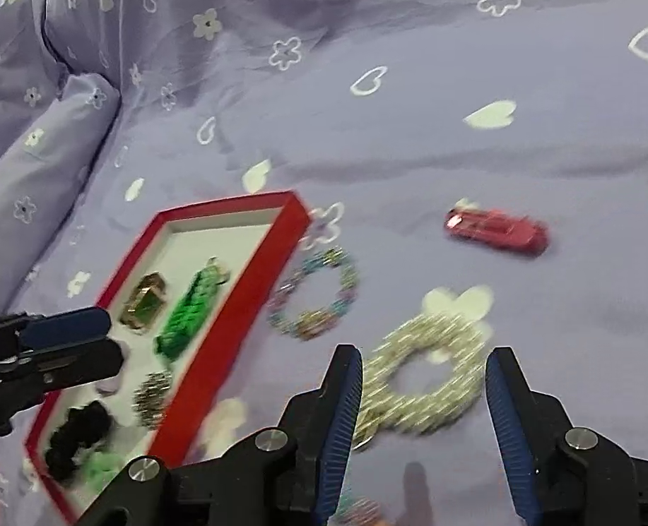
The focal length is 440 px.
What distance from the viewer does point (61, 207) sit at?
0.691 metres

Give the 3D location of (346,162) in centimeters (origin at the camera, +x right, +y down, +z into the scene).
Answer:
(1.7, -7.9, 33.6)

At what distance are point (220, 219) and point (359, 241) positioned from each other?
0.167 meters

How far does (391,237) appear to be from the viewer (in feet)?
0.863

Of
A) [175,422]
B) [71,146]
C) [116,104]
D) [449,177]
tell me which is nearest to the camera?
[175,422]

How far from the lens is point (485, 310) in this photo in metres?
0.194

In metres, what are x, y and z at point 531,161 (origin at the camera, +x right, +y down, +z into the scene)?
(0.118, -0.059, 0.227)

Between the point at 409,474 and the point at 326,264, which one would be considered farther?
the point at 326,264

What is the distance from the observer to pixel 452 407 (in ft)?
0.554

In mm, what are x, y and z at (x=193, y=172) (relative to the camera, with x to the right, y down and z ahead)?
(-159, -105, 498)

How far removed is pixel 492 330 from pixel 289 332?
12.5 centimetres

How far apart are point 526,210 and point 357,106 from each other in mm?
202

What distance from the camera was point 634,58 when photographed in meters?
0.225

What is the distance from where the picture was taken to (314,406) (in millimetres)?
93

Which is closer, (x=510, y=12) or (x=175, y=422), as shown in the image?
(x=175, y=422)

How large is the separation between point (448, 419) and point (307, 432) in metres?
0.107

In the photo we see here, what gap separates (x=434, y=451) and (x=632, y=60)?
288 mm

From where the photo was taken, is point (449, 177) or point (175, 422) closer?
point (175, 422)

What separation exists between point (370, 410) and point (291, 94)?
35.6 centimetres

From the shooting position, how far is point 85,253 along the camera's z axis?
0.547 m

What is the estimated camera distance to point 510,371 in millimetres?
98

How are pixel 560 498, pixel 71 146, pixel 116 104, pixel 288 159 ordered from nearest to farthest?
pixel 560 498, pixel 288 159, pixel 71 146, pixel 116 104

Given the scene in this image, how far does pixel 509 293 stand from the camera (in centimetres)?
19.3
